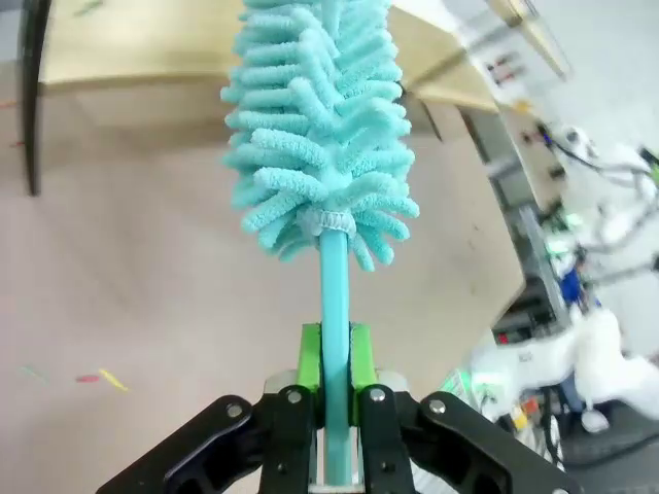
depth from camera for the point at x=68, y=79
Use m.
0.175 metres

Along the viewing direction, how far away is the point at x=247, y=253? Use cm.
42.4 centimetres

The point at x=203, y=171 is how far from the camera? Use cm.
40.9 centimetres

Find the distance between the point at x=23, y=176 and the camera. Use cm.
26.7 centimetres

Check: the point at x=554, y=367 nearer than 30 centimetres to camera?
nope

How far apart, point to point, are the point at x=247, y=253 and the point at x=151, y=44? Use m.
0.255 metres

